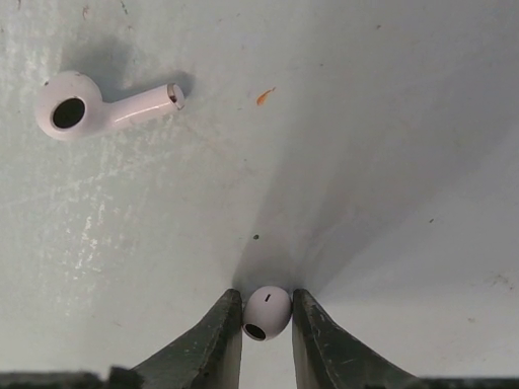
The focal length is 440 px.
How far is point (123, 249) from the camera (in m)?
0.14
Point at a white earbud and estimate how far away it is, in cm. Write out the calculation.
Pixel: (74, 113)
Opposite edges: (35, 105), (182, 105)
Apparent span = 182 - 35 = 147 px
True span ≈ 3.0 cm
Distance = focal length × true span / apparent span = 440 × 3.0 / 147 = 9.0 cm
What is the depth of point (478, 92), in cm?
9.8
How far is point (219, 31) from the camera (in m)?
0.09
